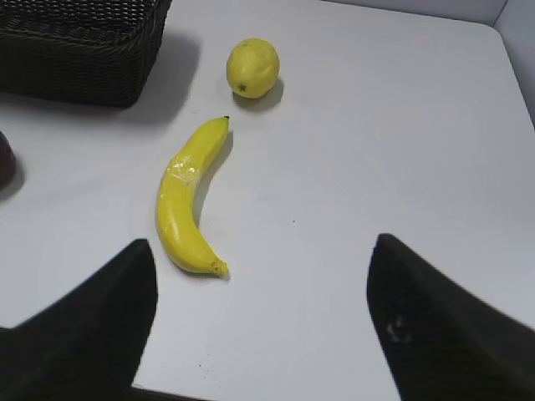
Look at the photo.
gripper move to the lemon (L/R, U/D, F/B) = left by 0.5 cm; up by 0.4 cm; forward by 36.7 cm
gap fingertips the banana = 26.5 cm
